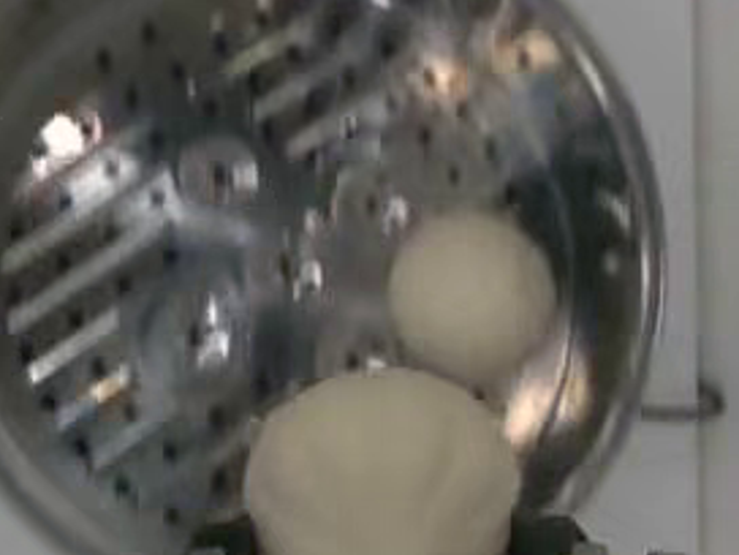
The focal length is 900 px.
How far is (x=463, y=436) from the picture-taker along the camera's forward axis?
22.9 centimetres

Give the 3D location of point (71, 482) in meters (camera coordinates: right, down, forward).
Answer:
(-0.124, 0.085, 0.363)

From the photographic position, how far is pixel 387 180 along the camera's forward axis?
0.424 meters

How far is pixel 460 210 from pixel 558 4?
9.8cm

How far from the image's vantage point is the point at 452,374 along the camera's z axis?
39.1 cm

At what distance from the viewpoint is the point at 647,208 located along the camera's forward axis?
1.221ft

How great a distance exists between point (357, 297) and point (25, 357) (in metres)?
0.146

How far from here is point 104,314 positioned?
1.267ft

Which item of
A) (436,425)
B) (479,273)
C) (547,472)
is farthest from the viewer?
(479,273)

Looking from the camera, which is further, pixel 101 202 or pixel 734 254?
pixel 734 254

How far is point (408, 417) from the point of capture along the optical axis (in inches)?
9.01

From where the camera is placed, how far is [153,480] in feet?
1.239

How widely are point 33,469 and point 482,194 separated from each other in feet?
0.767

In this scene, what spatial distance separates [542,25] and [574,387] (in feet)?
0.506

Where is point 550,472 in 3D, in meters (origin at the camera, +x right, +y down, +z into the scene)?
(0.071, 0.077, 0.353)

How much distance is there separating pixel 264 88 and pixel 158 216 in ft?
0.262

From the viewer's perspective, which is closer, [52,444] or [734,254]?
[52,444]

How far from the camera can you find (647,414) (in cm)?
58.9

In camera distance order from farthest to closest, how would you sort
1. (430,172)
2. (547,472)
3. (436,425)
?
1. (430,172)
2. (547,472)
3. (436,425)

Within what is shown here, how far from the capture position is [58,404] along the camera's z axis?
0.373m

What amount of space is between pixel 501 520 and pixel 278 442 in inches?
2.39

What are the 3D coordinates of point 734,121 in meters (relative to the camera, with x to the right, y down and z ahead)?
(0.260, -0.110, 0.651)

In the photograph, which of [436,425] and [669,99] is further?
[669,99]
